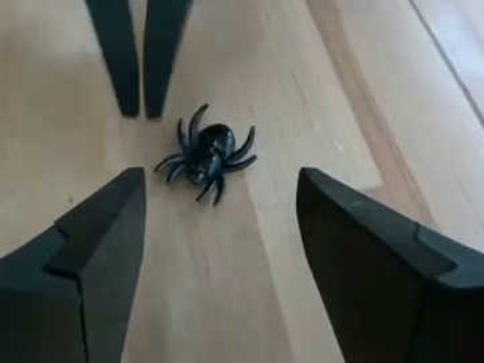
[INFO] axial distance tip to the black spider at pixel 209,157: 3.1 centimeters
